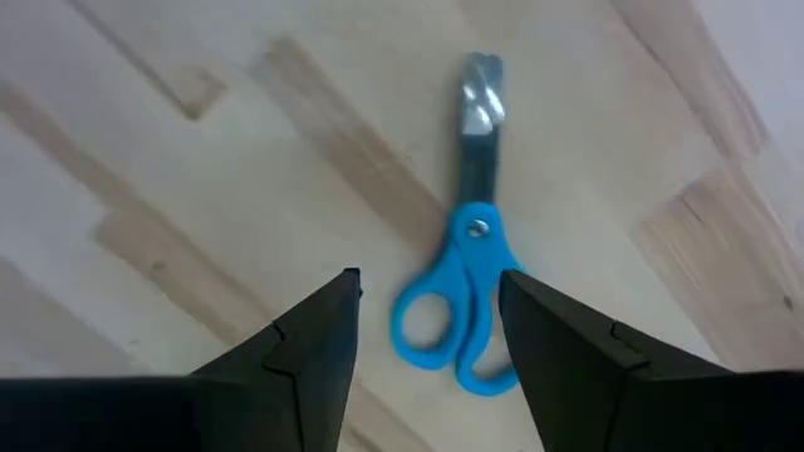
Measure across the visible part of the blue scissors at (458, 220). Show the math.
Physical span ≈ 10.8 cm
Edges: (454, 361), (464, 67)
Span in pixels = √((464 - 454)² + (361 - 67)²) = 294 px
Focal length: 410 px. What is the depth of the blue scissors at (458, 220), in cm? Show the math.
Distance from the camera = focal length × physical span / span in pixels = 410 × 10.8 / 294 = 15.1 cm
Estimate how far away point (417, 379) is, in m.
0.16
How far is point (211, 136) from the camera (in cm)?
13.5
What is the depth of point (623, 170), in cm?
14.1
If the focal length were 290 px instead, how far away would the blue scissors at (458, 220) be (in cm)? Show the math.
Distance from the camera = focal length × physical span / span in pixels = 290 × 10.8 / 294 = 10.7 cm
